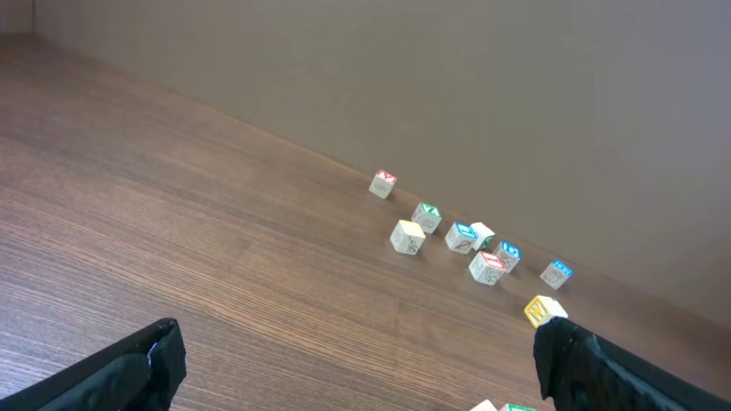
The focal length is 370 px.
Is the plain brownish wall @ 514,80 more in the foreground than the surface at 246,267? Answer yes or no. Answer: no
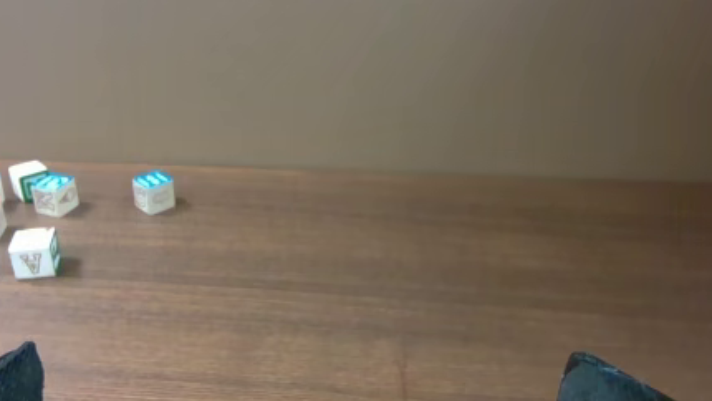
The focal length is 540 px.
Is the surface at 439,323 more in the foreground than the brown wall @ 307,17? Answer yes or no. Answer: yes
